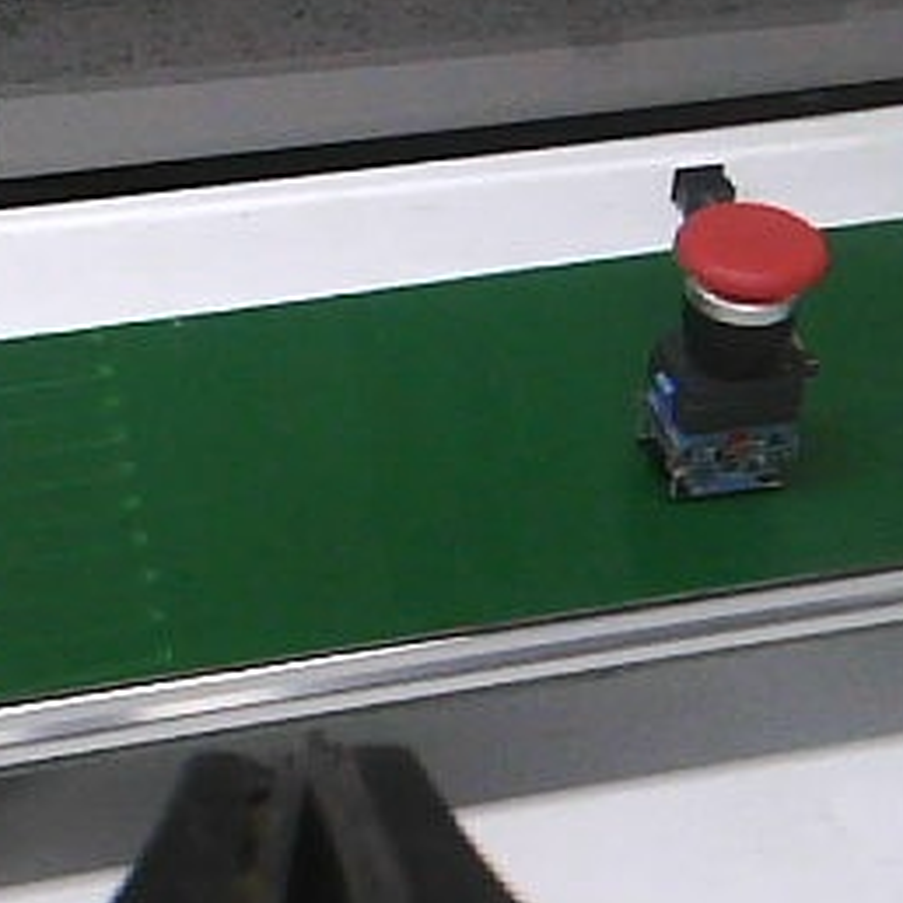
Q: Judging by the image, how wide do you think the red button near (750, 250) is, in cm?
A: ~3.6 cm
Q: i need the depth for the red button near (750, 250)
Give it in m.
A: ~0.427 m
